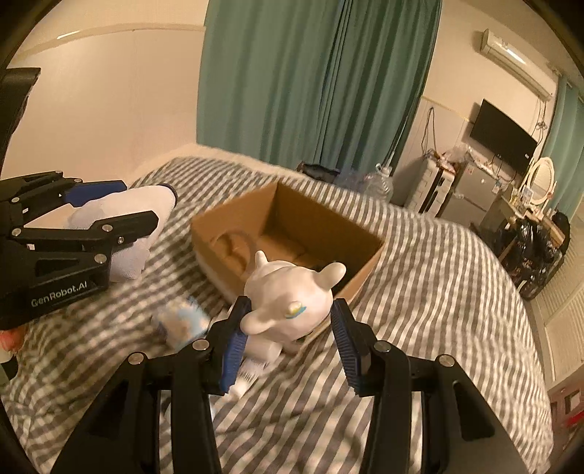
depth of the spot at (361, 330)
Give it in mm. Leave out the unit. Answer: 86
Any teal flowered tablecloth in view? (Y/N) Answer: N
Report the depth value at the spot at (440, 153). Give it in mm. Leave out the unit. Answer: 1671
